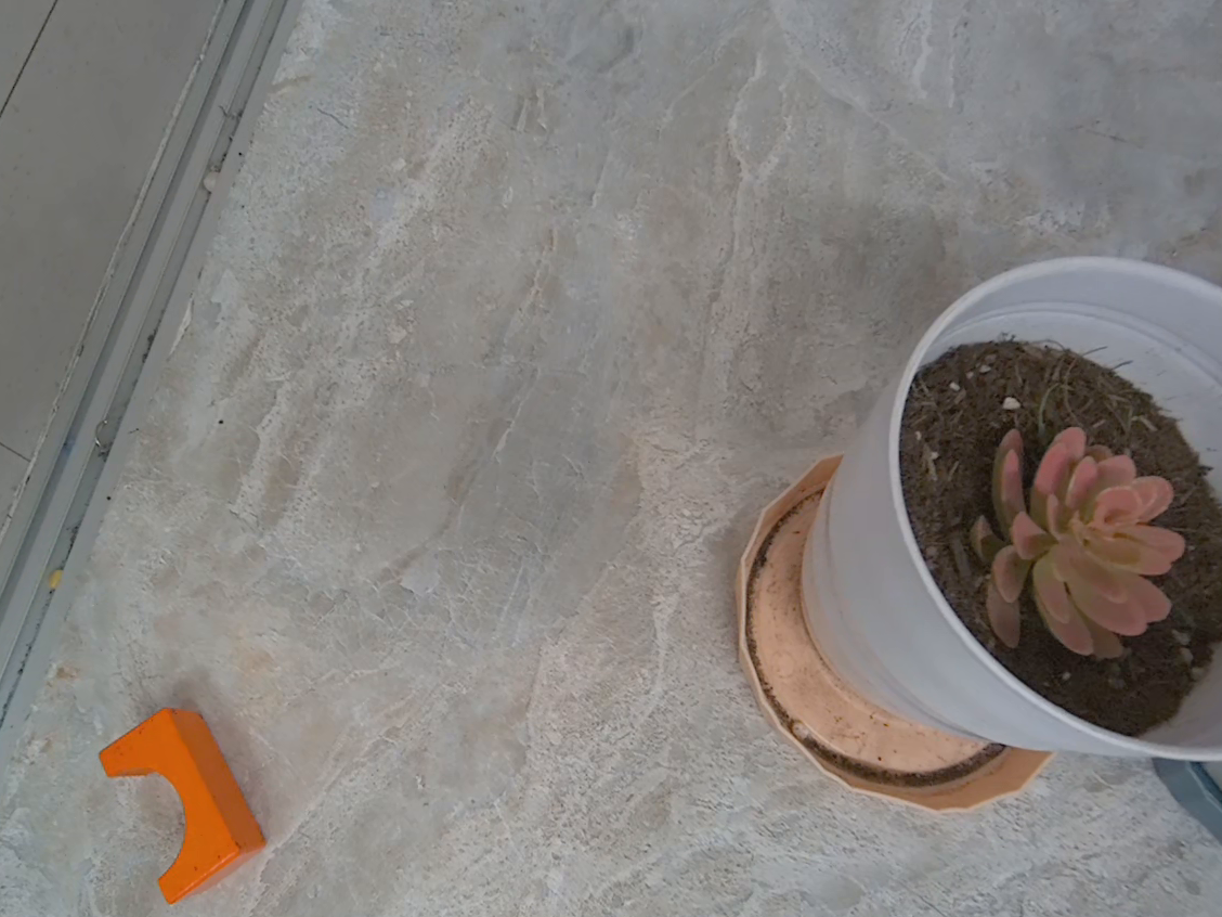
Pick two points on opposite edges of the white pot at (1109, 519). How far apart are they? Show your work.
True size ~ 13.5 cm
Endpoints: (1094, 753), (1127, 261)
Apparent size = sqrt((1127 - 1094)**2 + (753 - 261)**2) = 493 px
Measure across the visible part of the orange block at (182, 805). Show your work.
True size ~ 5.9 cm
Endpoints: (141, 724), (218, 875)
Apparent size = sqrt((218 - 141)**2 + (875 - 724)**2) = 169 px
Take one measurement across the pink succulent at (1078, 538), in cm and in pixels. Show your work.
True size ~ 5.6 cm
Endpoints: (1065, 646), (1089, 447)
Apparent size = sqrt((1089 - 1065)**2 + (646 - 447)**2) = 200 px
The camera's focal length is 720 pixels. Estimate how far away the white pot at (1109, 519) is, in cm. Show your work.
Depth = focal length * true size / apparent size = 720 * 13.5 / 493 = 19.7 cm
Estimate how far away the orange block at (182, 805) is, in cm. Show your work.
Depth = focal length * true size / apparent size = 720 * 5.9 / 169 = 25.1 cm
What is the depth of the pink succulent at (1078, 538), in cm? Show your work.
Depth = focal length * true size / apparent size = 720 * 5.6 / 200 = 20.2 cm
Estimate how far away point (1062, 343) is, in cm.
23.1
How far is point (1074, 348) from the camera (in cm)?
23.1
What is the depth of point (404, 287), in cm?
34.8
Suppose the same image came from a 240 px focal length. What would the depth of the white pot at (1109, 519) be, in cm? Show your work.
Depth = focal length * true size / apparent size = 240 * 13.5 / 493 = 6.6 cm
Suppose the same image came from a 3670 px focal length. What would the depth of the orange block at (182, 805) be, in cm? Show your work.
Depth = focal length * true size / apparent size = 3670 * 5.9 / 169 = 128.1 cm
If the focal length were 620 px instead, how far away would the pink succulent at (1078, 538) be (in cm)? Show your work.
Depth = focal length * true size / apparent size = 620 * 5.6 / 200 = 17.4 cm
